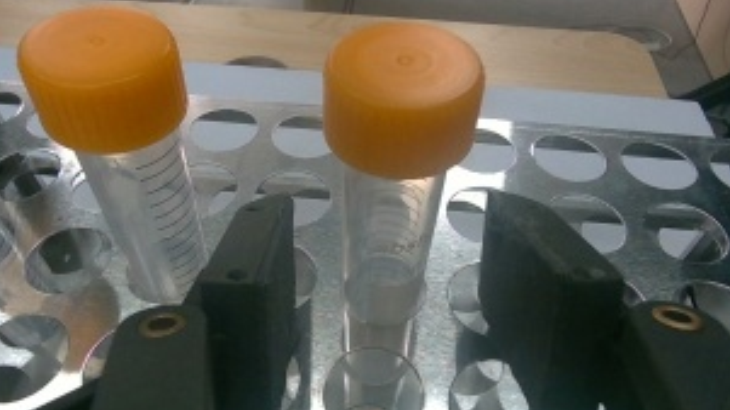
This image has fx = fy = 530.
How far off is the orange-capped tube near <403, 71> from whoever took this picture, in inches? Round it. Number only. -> 3
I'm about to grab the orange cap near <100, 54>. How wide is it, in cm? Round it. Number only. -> 2
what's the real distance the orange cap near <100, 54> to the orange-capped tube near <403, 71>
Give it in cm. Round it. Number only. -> 4
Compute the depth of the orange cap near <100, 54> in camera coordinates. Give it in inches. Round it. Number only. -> 3
